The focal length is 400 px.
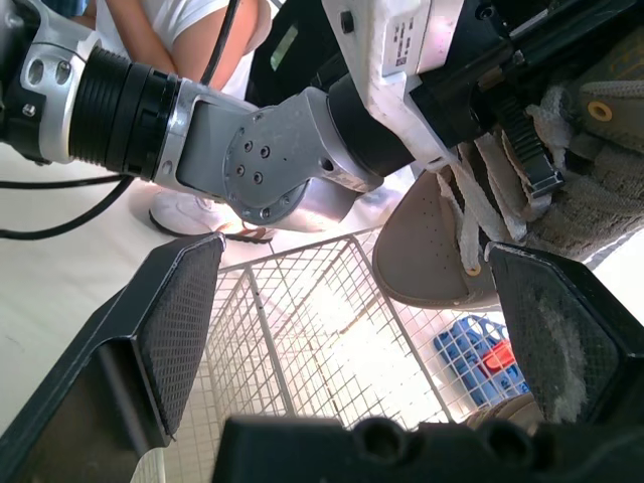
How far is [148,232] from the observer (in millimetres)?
446

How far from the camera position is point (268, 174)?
172mm

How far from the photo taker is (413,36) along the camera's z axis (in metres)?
0.095

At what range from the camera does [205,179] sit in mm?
195

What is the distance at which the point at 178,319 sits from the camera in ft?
0.239

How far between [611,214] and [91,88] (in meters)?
0.202

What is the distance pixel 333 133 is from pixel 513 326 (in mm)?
104

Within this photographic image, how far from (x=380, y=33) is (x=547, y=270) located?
0.208 feet

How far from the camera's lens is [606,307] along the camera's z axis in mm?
65

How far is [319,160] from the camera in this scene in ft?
0.519

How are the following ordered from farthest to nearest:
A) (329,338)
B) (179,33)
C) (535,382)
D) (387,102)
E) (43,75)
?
(179,33), (329,338), (43,75), (387,102), (535,382)

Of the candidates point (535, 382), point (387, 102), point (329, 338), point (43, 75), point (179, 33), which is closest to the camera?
point (535, 382)

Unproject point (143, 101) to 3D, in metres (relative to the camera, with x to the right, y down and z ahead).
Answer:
(-0.081, -0.062, 0.177)

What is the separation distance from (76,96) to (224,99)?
6.2cm

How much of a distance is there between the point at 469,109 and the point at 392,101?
0.027 meters

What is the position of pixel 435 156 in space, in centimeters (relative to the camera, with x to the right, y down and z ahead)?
(3.9, -2.8, 13.8)

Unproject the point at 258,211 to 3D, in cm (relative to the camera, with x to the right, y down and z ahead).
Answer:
(-3.0, -1.2, 18.0)

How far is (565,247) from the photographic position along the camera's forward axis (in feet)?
0.427

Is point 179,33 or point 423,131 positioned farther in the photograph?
point 179,33

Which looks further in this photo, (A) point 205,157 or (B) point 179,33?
(B) point 179,33

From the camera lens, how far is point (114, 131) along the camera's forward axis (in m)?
0.176

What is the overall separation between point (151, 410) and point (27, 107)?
6.16 inches
